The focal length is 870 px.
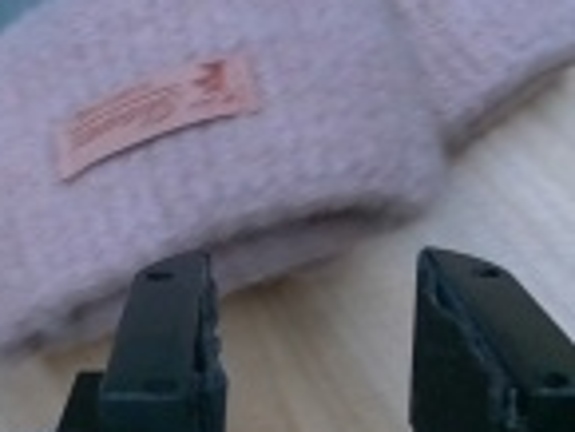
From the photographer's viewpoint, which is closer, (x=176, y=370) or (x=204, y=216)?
(x=176, y=370)

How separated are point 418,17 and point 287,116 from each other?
38 mm

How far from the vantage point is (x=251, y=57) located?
13.6 cm

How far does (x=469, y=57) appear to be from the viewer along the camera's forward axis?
0.153 metres

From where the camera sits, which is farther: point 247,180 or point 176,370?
point 247,180

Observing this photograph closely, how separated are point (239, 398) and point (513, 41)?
0.079m

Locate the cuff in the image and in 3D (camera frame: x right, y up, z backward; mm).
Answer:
[176, 124], at (-17, 14, -134)

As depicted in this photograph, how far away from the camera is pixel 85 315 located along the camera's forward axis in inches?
5.32

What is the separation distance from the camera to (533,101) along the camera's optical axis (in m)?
0.171

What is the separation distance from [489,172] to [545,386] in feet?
0.315

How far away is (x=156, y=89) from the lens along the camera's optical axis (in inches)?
5.38

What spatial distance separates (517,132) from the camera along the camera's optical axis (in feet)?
0.553

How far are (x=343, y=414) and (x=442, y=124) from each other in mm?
53

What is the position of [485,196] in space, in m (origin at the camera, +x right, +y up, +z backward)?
(0.037, 0.003, -0.164)

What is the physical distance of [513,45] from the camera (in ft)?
0.506

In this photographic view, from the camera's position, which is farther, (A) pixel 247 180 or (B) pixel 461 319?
(A) pixel 247 180

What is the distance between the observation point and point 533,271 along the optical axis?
16.0 centimetres

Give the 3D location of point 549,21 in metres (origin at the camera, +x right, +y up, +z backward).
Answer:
(0.046, 0.034, -0.157)
